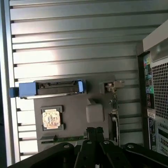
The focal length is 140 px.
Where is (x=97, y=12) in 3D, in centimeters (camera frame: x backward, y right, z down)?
(-37.3, 3.7, -19.4)

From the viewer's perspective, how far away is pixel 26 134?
367 millimetres

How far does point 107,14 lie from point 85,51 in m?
0.116

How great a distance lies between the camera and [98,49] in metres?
0.373

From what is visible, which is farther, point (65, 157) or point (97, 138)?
point (97, 138)

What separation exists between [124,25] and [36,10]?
0.788 feet

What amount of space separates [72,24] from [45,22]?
0.075 m

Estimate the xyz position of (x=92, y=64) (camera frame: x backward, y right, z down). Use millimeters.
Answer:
(-372, 22, -53)

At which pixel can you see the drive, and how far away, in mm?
[58,88], 215 mm

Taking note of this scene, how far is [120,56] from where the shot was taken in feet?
1.221

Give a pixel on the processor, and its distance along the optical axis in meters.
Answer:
[51,118], 0.346 meters

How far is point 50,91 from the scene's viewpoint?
215 mm

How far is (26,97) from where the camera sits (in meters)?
0.220

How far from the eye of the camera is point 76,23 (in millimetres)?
374

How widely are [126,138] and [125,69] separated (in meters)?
0.186

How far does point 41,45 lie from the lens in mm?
373

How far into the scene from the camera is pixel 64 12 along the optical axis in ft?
1.227

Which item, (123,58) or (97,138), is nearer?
(97,138)
